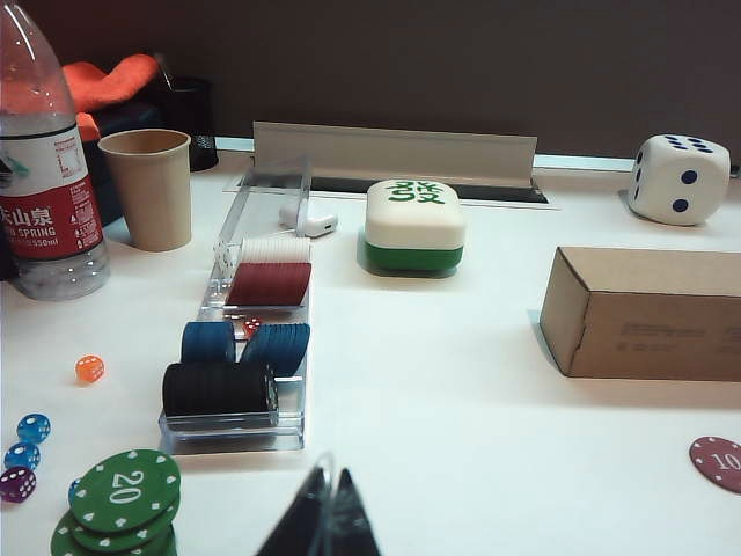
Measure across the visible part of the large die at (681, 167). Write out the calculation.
Real size ≈ 9.7 cm
Opposite edges: (672, 224), (686, 137)
Apparent size = √((686 - 672)² + (224 - 137)²) = 88 px
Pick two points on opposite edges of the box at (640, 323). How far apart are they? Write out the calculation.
Real size ≈ 8.8 cm
Opposite edges: (639, 378), (643, 251)
Apparent size = √((643 - 639)² + (378 - 251)²) = 127 px
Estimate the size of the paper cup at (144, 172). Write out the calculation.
Real size ≈ 10.8 cm
Opposite edges: (143, 130), (146, 249)
Apparent size = √((146 - 143)² + (249 - 130)²) = 119 px
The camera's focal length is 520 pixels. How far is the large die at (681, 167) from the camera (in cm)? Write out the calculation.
Depth = focal length · real size / apparent size = 520 · 9.7 / 88 = 57.3 cm
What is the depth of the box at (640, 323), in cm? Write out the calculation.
Depth = focal length · real size / apparent size = 520 · 8.8 / 127 = 36.0 cm
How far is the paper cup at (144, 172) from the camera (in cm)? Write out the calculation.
Depth = focal length · real size / apparent size = 520 · 10.8 / 119 = 47.2 cm
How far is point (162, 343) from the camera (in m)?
0.368
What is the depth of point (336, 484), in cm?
27.3
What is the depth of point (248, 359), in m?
0.308
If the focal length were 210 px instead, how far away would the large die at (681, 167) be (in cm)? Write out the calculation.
Depth = focal length · real size / apparent size = 210 · 9.7 / 88 = 23.1 cm
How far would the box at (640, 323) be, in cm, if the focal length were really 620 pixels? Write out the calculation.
Depth = focal length · real size / apparent size = 620 · 8.8 / 127 = 43.0 cm
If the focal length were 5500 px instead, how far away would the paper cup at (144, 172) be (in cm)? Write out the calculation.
Depth = focal length · real size / apparent size = 5500 · 10.8 / 119 = 499.2 cm
